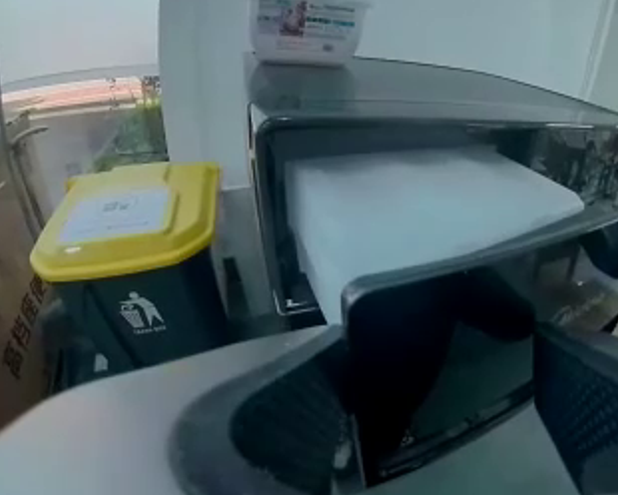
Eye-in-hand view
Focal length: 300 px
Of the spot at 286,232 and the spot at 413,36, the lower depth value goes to the spot at 286,232.
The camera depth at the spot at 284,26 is 319 mm.
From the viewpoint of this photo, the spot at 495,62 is 967 mm away.
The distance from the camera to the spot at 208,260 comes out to 656 mm.
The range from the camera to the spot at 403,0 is 755 mm.
